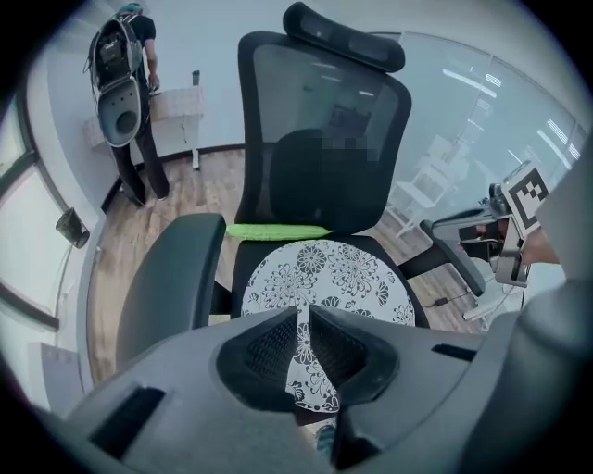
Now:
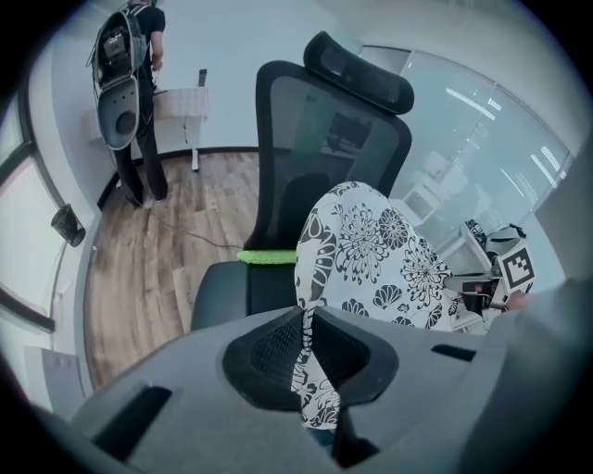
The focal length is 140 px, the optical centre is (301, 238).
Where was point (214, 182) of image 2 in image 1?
[215, 178]
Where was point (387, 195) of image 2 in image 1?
[395, 157]
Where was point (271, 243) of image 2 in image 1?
[265, 216]
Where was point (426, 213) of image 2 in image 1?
[437, 195]
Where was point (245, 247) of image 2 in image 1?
[235, 221]
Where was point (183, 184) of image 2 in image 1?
[185, 182]
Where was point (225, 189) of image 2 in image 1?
[226, 183]
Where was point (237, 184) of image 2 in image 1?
[238, 178]
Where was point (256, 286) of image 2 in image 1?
[249, 263]
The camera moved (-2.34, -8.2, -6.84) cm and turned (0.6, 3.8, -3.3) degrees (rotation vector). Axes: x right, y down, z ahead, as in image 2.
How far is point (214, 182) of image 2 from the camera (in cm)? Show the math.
In image 1: (215, 178)
Lens distortion: too large to triangulate
Depth ~ 126.2 cm
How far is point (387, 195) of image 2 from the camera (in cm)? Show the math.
In image 1: (395, 157)
Lens distortion: too large to triangulate
Depth ~ 44.8 cm
